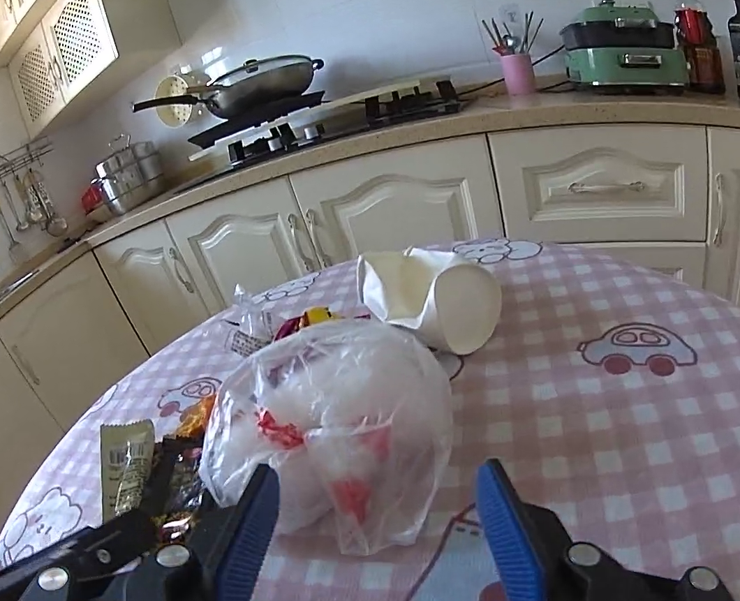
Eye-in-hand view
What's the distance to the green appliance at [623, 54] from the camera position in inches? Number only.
24.5
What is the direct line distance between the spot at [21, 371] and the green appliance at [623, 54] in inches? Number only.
64.5
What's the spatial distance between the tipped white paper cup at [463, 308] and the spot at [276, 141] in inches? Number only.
33.4
